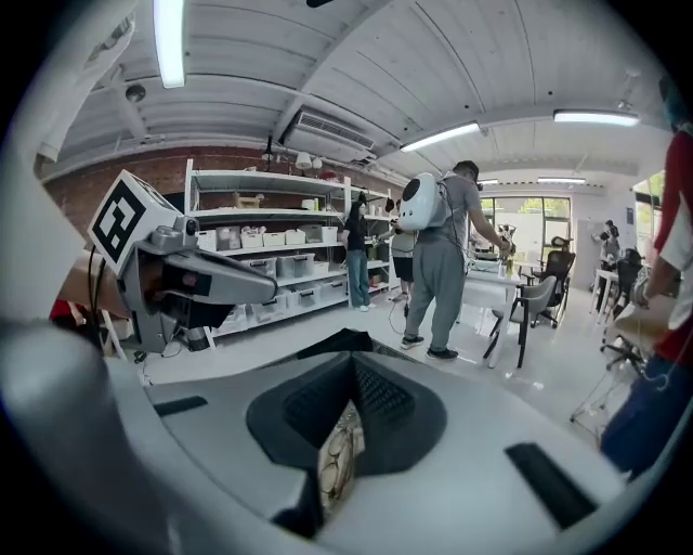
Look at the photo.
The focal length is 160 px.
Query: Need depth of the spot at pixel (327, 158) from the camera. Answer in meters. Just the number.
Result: 2.52
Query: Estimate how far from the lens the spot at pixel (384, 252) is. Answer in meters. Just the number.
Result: 3.08
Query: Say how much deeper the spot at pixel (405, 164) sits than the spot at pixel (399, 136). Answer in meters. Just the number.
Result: 1.06
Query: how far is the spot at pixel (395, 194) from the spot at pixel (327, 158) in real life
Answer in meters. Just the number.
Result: 2.05
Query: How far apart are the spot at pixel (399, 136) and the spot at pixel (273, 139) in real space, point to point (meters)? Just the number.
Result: 2.08
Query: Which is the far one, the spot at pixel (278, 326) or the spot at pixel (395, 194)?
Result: spot at pixel (395, 194)
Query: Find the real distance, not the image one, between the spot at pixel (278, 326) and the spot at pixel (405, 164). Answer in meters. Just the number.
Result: 4.20
